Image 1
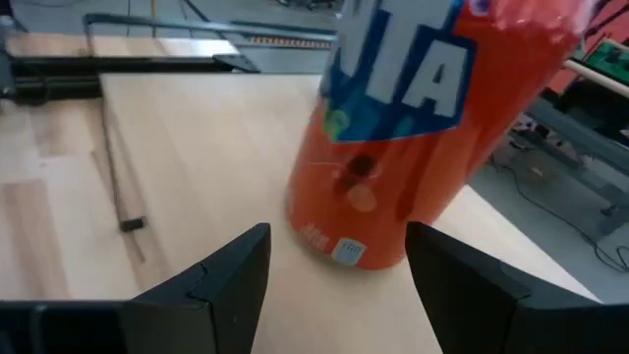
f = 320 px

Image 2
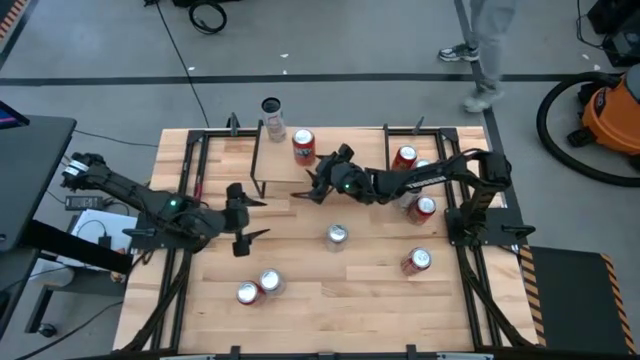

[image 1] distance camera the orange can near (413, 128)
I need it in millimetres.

94 mm

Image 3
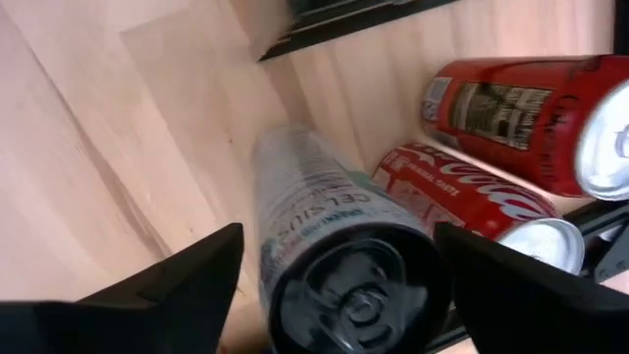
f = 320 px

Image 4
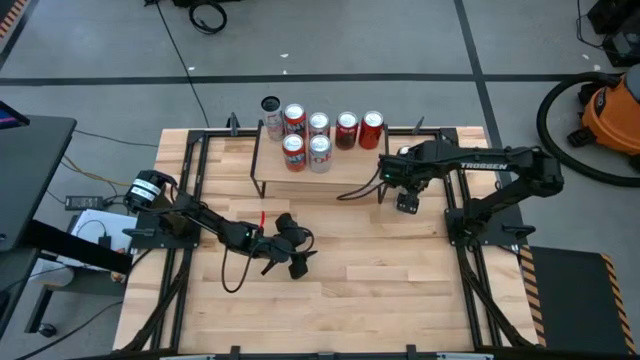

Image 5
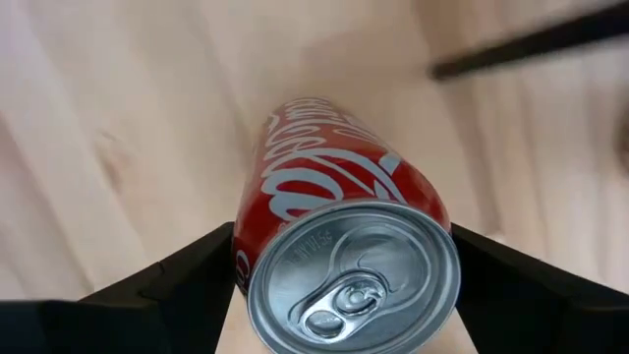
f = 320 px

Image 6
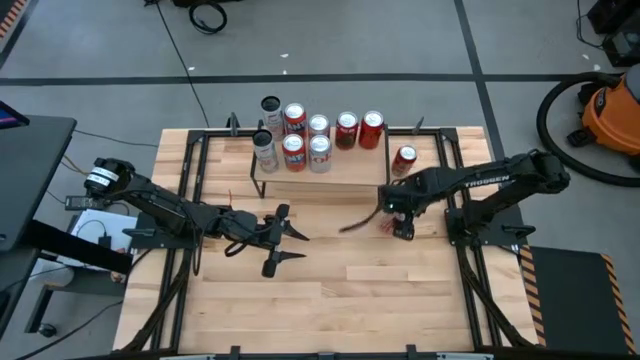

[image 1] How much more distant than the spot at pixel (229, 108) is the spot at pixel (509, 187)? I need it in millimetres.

1940 mm

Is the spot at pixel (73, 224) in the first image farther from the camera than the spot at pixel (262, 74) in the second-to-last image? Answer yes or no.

yes

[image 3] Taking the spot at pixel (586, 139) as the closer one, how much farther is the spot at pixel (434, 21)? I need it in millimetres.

92 mm

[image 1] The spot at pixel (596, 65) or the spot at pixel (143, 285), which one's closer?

the spot at pixel (143, 285)

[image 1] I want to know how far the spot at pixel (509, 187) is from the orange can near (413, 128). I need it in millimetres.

2436 mm

